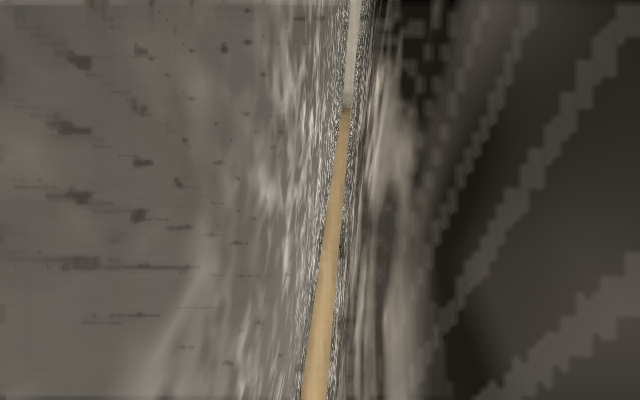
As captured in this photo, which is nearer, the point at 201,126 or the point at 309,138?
the point at 201,126

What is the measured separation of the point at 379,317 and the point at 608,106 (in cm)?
7.4

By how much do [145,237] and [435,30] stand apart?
0.293 feet

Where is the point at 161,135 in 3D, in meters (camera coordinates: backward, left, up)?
(-0.085, 0.048, 0.020)

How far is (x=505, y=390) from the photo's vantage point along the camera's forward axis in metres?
0.02

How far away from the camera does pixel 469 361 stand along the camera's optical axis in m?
0.03

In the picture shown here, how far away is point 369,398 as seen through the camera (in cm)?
8.3

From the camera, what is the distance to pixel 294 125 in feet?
0.97

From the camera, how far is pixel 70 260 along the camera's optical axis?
0.195 feet

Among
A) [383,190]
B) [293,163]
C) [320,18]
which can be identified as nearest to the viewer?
[383,190]

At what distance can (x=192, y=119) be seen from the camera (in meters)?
0.10

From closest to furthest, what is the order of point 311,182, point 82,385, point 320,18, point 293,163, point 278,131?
point 82,385
point 278,131
point 293,163
point 320,18
point 311,182

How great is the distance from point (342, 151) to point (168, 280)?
1.68 meters

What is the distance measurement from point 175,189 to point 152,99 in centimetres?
2.9

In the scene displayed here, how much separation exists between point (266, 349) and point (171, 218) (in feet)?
0.72

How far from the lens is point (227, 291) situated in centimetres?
15.1

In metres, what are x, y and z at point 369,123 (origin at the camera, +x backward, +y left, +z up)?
(-0.183, -0.032, 0.050)

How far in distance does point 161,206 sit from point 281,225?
193 millimetres

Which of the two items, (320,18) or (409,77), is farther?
(320,18)

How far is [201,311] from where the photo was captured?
123 mm

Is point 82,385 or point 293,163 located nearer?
point 82,385

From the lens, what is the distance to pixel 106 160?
6.6 cm

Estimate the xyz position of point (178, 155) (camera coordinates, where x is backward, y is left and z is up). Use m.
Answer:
(-0.094, 0.048, 0.015)
